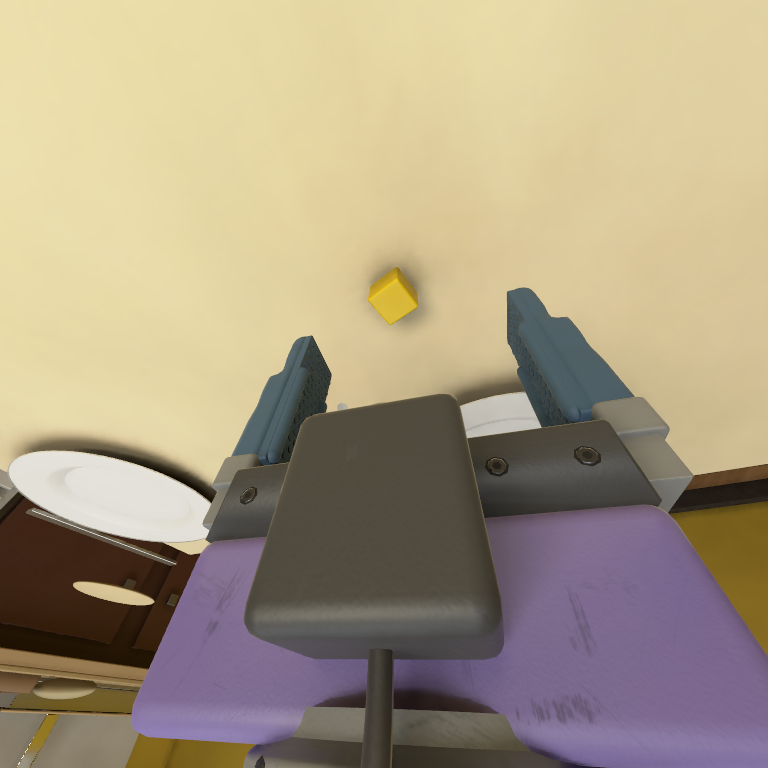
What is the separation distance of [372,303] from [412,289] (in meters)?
0.031

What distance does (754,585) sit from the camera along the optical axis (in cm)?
150.3

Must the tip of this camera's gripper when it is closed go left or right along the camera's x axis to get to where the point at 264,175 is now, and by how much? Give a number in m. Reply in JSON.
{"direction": "left", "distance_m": 0.083}

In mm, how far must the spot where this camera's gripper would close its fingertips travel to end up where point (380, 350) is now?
107

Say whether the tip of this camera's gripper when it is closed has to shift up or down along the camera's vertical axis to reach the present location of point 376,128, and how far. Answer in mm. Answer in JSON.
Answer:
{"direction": "up", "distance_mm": 113}

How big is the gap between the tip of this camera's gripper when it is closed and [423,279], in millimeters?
82

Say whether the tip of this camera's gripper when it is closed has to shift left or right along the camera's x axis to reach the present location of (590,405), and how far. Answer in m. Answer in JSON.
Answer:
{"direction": "right", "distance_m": 0.043}

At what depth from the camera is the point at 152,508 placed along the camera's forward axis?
46.5 cm

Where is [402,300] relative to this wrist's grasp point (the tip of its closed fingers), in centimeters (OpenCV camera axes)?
(0.0, -3.3, 5.0)

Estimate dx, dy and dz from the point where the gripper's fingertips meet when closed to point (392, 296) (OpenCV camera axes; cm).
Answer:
(-0.7, -3.5, 4.8)

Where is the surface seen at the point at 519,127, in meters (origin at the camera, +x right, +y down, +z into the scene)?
(0.072, -0.136, 0.162)

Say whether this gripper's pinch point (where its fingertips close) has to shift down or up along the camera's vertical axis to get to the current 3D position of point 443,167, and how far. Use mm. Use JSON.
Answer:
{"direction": "up", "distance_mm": 100}

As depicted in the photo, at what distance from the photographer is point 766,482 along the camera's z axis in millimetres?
1700

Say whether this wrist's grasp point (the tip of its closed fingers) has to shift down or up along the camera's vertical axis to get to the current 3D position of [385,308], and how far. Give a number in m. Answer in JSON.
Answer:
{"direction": "up", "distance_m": 0.028}

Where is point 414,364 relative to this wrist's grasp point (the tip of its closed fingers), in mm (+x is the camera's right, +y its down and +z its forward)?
(14, 6, 114)

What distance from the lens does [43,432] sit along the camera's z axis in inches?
13.91

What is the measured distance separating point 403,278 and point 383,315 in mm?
28

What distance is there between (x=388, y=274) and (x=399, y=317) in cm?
3.0

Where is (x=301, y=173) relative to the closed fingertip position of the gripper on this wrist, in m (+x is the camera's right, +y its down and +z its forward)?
(-0.061, -0.099, 0.022)

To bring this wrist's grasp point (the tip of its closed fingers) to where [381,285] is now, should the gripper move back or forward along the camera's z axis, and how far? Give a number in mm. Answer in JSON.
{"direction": "forward", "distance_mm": 50}
